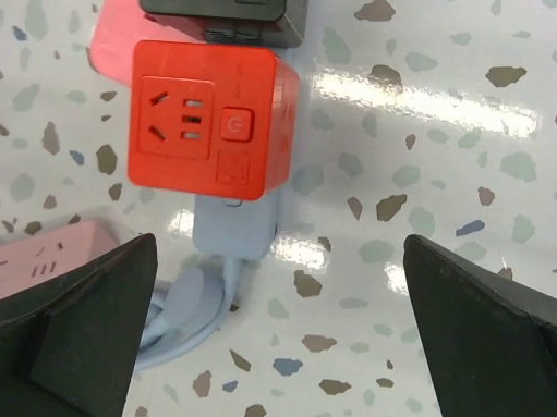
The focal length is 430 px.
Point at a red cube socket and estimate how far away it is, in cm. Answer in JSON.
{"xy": [213, 106], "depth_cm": 16.6}
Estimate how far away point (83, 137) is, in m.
0.27
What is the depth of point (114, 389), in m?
0.11
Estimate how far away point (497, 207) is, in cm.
23.8
